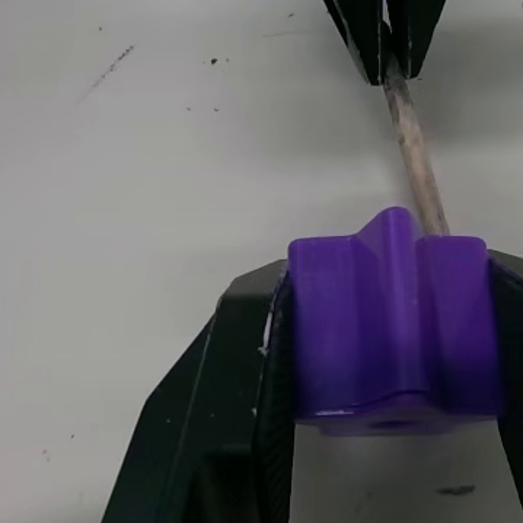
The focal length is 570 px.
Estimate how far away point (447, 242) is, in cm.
8.8
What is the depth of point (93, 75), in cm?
13.1
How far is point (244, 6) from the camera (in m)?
0.141
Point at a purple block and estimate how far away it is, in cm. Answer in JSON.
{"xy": [395, 341], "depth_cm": 7.7}
